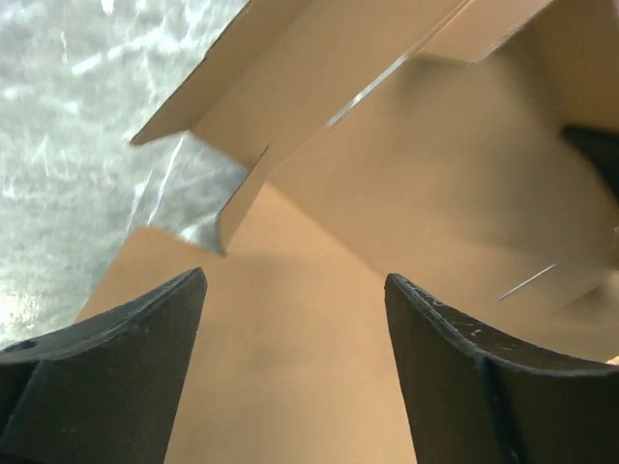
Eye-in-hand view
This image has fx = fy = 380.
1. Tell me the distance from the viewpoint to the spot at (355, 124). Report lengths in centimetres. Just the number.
25.9
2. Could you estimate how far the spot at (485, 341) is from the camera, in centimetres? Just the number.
8.1
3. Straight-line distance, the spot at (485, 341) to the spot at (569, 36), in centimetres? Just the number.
21.5
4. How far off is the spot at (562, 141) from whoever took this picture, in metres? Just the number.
0.268
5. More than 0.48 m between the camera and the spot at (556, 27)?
No.
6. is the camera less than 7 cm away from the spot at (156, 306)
No.
